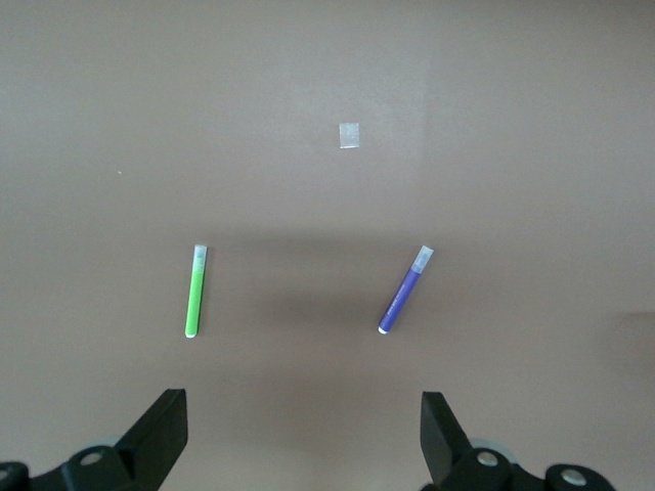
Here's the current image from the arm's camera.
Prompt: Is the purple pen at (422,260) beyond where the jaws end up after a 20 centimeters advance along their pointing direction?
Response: yes

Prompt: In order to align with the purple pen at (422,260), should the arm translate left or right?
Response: right

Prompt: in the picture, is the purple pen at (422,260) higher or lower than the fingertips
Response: higher

